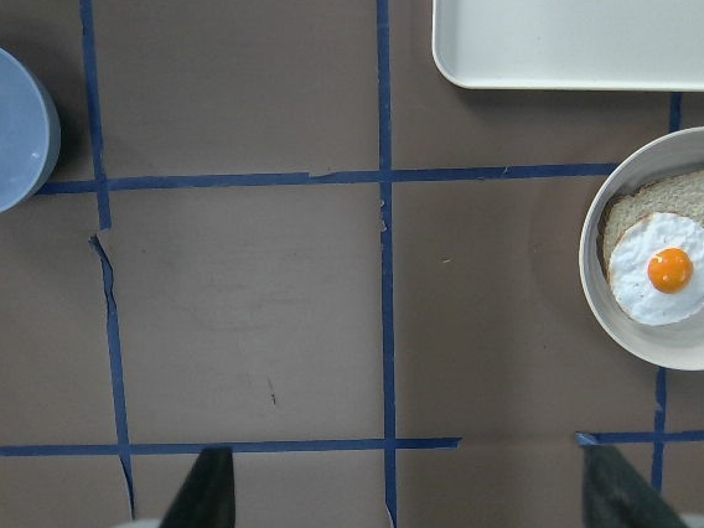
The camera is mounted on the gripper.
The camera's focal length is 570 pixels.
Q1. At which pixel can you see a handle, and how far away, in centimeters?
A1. I can't find the handle in this picture.

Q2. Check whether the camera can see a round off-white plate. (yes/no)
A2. Yes

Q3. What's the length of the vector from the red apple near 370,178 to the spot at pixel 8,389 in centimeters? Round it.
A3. No red apple in view, so I can't say.

